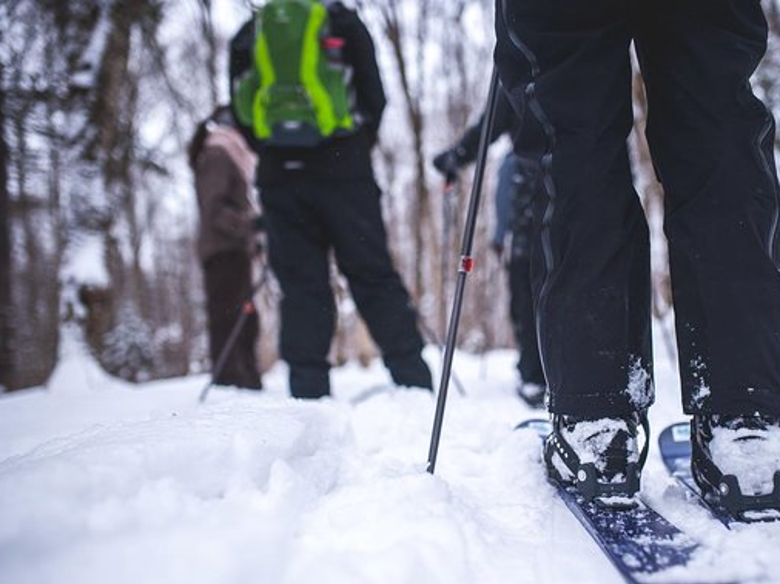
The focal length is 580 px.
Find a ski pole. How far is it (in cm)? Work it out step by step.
Position in the image: (463, 271)
Edges: (429, 472), (494, 68)
Apparent size = √((494 − 429)² + (472 − 68)²) = 409 px
Physical size ≈ 108.4 cm
Depth = focal length × physical size ÷ apparent size = 580 × 108.4 ÷ 409 = 153.7 cm
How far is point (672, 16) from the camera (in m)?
1.178
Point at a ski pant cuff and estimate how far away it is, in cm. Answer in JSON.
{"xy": [745, 402], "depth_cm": 110.3}
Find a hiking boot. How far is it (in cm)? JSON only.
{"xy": [743, 461], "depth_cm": 108.9}
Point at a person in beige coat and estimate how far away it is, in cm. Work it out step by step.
Position in the image: (225, 242)
Edges: (216, 110), (238, 384)
Apparent size = √((238 − 216)² + (384 − 110)²) = 275 px
Physical size ≈ 160.8 cm
Depth = focal length × physical size ÷ apparent size = 580 × 160.8 ÷ 275 = 339.1 cm
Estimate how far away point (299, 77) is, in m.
2.207
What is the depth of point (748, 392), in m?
1.103
